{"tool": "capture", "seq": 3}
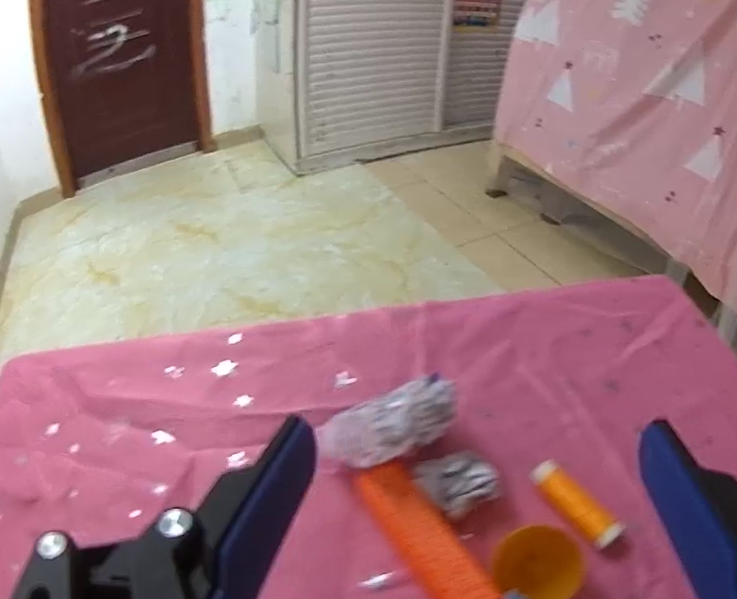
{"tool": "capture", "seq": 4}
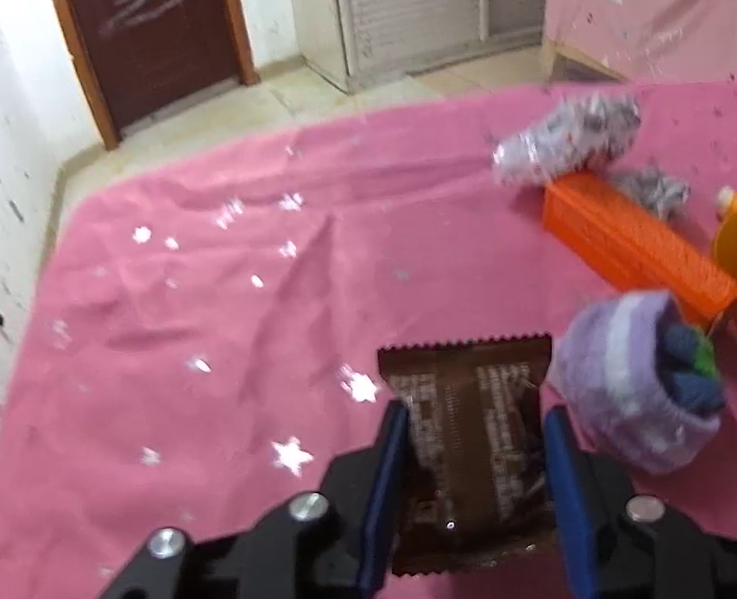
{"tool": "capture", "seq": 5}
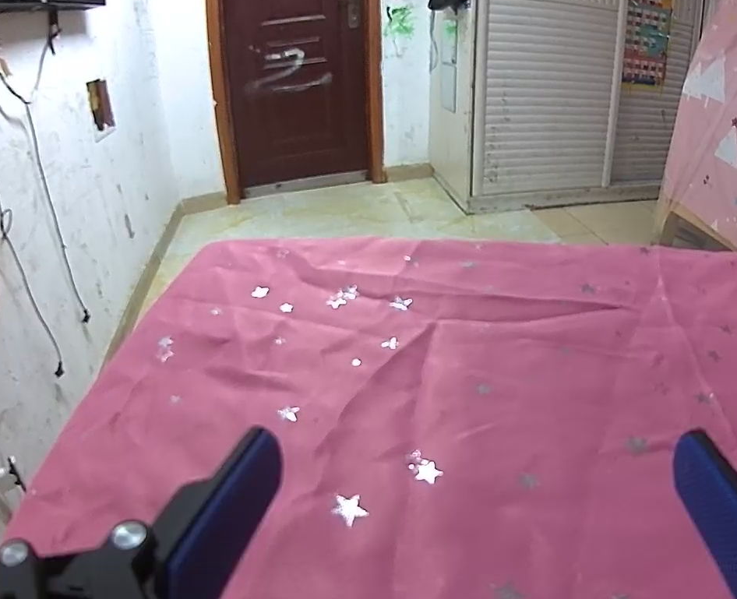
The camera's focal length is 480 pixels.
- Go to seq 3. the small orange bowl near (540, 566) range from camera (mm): 183
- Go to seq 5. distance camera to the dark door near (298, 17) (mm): 2194
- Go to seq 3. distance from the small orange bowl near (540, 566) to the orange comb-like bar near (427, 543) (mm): 53
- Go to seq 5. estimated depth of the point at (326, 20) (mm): 2221
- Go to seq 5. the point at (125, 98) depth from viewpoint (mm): 1739
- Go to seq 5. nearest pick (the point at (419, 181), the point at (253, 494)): point at (253, 494)
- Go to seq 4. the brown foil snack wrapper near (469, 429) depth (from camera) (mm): 110
